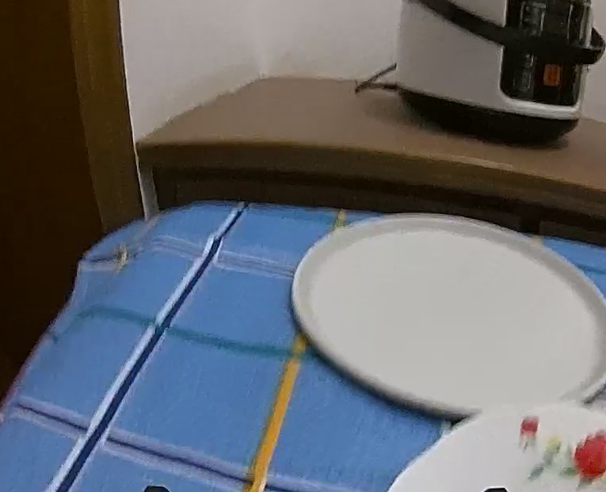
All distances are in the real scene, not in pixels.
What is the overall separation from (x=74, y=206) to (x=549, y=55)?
457 millimetres

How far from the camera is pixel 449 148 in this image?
43.0cm

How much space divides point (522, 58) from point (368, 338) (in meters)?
0.327

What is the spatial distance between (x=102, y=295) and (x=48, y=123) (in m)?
0.184

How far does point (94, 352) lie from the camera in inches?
9.65

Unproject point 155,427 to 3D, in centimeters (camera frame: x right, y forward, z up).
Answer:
(-6.8, 20.2, -7.9)

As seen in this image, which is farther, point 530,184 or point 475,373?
point 530,184

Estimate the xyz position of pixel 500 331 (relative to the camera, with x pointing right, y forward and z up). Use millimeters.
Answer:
(113, 260, -45)

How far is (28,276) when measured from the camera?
18.24 inches

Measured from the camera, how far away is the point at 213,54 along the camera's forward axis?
0.601 metres

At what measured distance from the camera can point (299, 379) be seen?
230mm

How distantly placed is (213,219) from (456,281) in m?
0.190

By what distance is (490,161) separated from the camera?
404 millimetres

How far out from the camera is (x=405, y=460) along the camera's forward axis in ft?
0.611

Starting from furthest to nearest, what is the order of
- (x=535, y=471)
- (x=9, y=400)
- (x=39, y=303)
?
(x=39, y=303) → (x=9, y=400) → (x=535, y=471)

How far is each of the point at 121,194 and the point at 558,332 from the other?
14.76 inches

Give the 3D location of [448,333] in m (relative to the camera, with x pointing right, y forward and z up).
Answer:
(0.080, 0.257, -0.046)

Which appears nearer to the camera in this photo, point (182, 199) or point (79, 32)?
point (79, 32)

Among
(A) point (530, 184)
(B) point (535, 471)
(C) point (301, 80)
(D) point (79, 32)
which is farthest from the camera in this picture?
(C) point (301, 80)

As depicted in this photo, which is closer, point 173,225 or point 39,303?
point 173,225

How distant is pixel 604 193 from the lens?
37.4cm

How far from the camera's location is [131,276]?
1.015 ft

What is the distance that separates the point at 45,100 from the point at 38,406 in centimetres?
27.0
